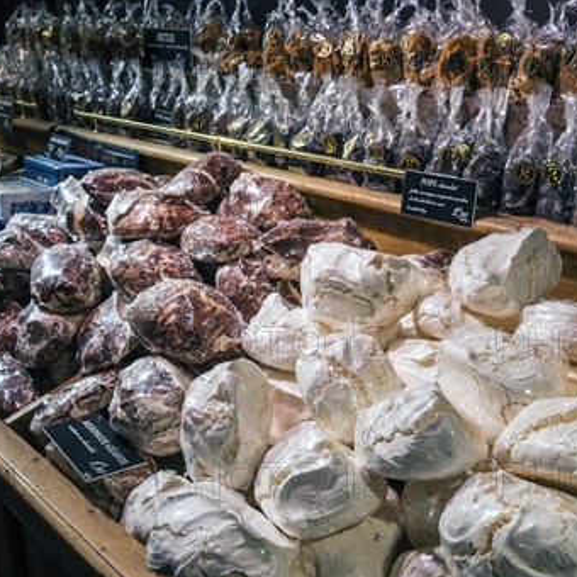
The longest side of the small label tag at (94, 447) is approximately 0.1m.
The distance from the camera to the small label tag at (94, 447) is 1.0m.
